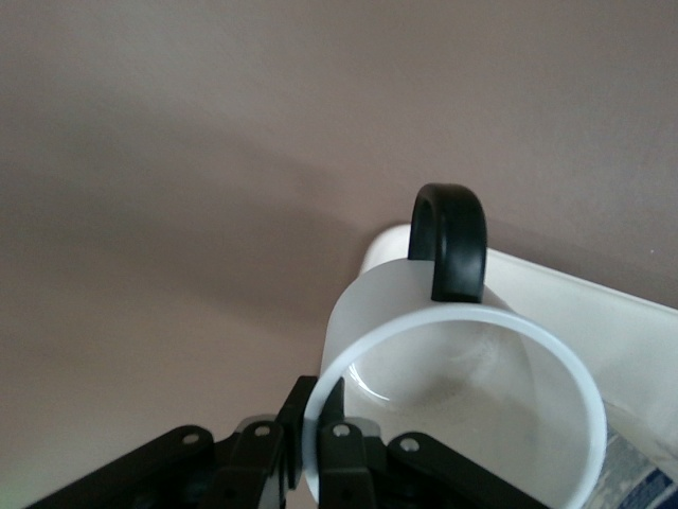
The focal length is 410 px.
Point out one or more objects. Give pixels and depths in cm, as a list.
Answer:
- cup (466, 370): 19.1 cm

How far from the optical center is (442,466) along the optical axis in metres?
0.101

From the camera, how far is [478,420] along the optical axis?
17.8 centimetres

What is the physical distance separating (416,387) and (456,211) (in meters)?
0.105

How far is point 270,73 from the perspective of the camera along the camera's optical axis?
29.6 centimetres

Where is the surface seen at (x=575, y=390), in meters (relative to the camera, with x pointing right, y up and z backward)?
(0.074, -0.042, -0.129)

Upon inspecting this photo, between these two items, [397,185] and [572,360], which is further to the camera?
[397,185]

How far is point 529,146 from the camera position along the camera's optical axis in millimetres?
298

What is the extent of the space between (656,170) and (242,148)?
305mm

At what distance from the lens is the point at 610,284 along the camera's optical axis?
318 millimetres

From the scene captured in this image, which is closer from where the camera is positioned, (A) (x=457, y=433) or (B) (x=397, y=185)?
(A) (x=457, y=433)

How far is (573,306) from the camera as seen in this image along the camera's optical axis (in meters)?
0.318

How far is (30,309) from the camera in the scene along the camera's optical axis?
351 millimetres

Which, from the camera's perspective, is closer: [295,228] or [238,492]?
[238,492]

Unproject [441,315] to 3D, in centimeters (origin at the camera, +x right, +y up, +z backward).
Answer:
(2.9, -1.6, -11.9)

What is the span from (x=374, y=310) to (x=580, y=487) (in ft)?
0.283

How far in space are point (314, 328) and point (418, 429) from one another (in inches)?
6.50

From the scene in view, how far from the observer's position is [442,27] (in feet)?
0.927
